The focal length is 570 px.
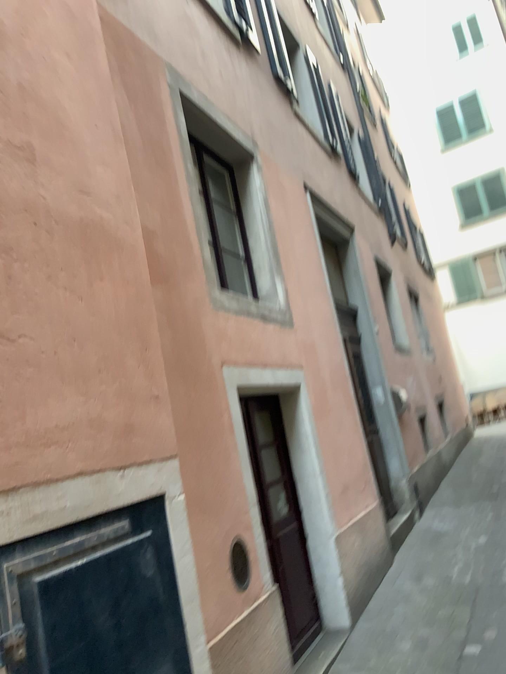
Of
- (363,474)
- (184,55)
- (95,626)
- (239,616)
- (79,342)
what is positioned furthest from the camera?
(363,474)

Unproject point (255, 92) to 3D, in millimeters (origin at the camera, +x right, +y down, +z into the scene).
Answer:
(14, -2103, 4891)

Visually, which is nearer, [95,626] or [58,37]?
[95,626]

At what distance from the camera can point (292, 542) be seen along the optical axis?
12.4 feet

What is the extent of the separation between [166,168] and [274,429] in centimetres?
204

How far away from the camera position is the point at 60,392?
1681mm

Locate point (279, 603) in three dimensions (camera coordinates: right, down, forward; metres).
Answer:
(0.13, 1.39, 2.92)

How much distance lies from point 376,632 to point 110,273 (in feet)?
9.66

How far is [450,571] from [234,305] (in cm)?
276

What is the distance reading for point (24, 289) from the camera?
5.41ft

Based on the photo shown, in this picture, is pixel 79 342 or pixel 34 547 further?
pixel 79 342

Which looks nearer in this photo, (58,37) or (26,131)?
(26,131)

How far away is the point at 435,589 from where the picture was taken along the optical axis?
4094 mm

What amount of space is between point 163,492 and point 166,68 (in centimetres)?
246

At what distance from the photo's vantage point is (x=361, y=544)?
14.0 feet

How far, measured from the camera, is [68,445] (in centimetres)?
166

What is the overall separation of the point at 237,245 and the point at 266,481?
1.67m

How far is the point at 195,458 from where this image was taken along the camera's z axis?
2514mm

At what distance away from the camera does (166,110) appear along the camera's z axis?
312 centimetres

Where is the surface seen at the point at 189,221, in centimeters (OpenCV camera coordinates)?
(-35, -62, 306)

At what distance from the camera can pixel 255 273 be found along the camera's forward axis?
4117mm

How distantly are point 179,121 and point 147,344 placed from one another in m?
1.70

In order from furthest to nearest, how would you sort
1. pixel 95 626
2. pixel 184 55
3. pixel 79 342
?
pixel 184 55
pixel 79 342
pixel 95 626
